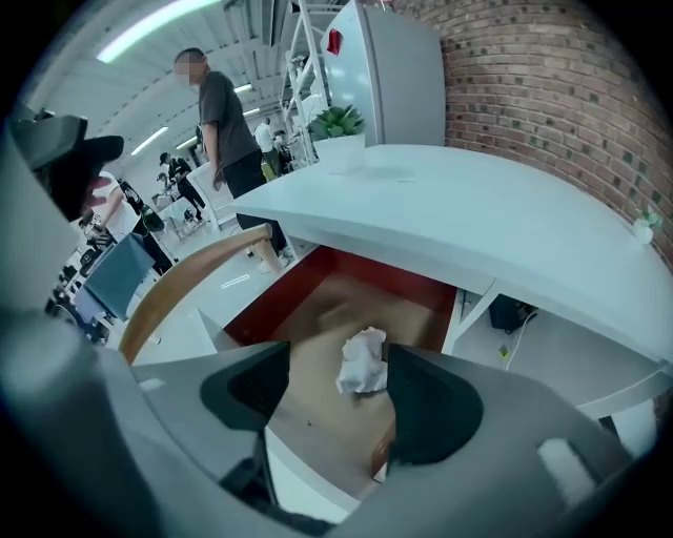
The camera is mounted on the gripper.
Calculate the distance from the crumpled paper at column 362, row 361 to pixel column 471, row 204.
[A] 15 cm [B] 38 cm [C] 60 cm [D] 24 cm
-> D
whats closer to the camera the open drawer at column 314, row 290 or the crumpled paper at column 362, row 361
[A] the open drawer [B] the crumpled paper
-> B
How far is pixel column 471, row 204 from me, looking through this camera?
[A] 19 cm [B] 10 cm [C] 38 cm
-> B
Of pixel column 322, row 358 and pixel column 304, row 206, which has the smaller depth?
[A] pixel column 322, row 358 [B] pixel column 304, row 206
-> B
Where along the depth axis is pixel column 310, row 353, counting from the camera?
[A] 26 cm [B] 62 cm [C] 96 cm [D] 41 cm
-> A
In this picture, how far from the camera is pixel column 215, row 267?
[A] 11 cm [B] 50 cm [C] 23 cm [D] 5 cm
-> C
